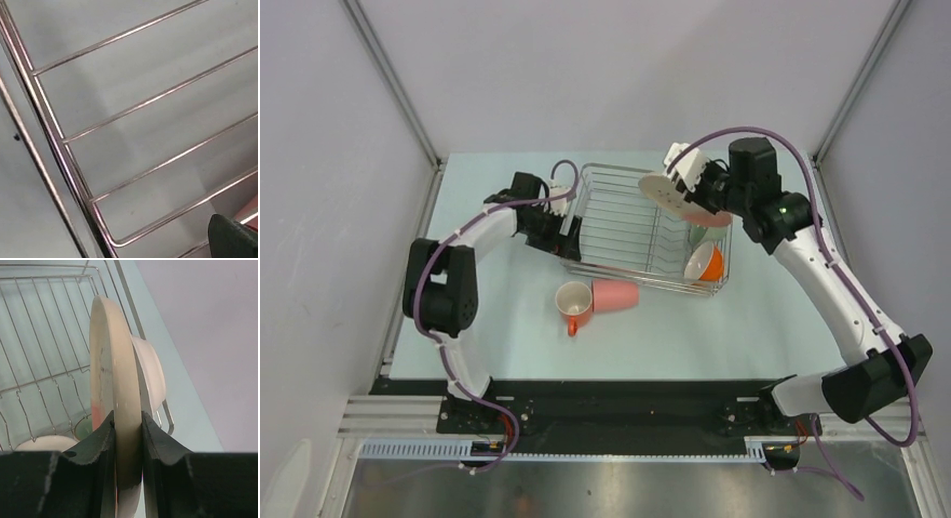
[request] How far away does the point at <24, 46> sit from the point where this was shot (centimeters)? Just the number.
[reply] 17.0
[request] Could you work out the distance between the point at <240, 218> and the point at <21, 5> (centimeters)? Just the number.
[reply] 14.5
[request] If I'm looking through this camera, how far away is the point at <144, 67> (centimeters)? Just the number.
[reply] 19.7
[request] Tell me which of the point at <240, 218> and the point at <217, 202> is more distant from the lens.
[reply] point at <217, 202>
[request] How far is the point at <28, 70> from me, looking through this camera (centimeters)? Just the number.
[reply] 17.3
